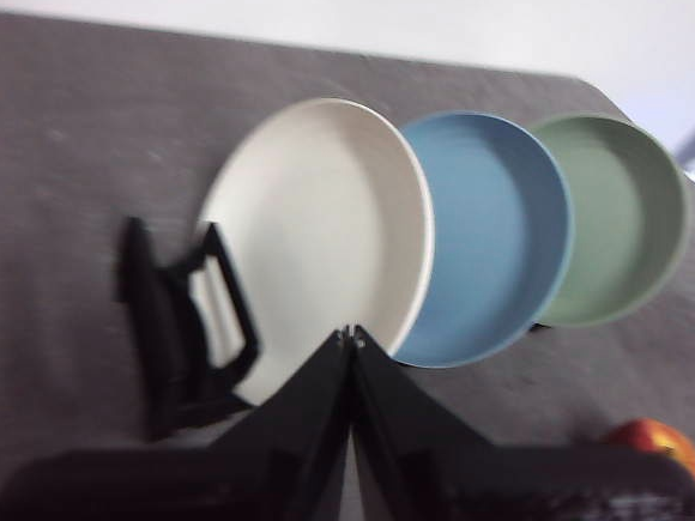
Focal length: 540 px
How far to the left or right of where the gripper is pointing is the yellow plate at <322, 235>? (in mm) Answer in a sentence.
Centering the tool tip on the yellow plate at <322, 235> calls for a sideways translation of 18 millimeters left.
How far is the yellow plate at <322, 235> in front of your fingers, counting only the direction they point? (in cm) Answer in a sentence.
The forward distance from the fingertips along the gripper's axis to the yellow plate at <322, 235> is 23.6 centimeters.
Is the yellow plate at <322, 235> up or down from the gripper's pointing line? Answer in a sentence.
To aim directly at the yellow plate at <322, 235>, the end effector must shift, in its own frame, down.
